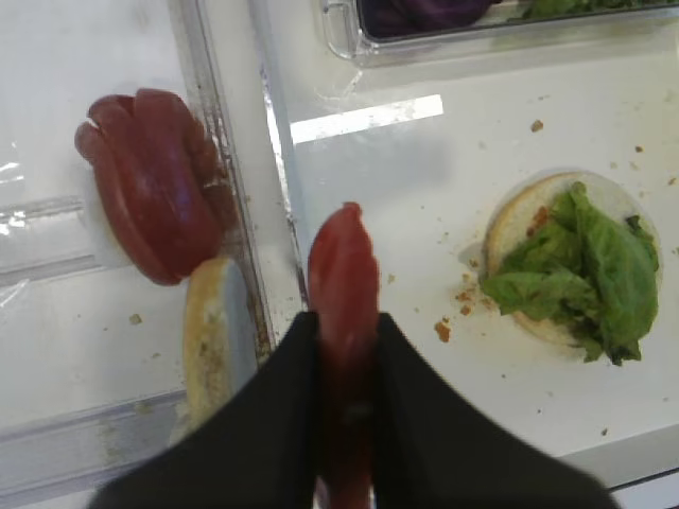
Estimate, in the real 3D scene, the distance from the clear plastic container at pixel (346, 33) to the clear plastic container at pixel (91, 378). That's roughly 19.6 cm.
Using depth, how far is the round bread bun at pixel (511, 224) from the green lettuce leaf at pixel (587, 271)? Around 4.0 cm, point to point.
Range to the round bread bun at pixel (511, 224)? 25.9 cm, roughly.
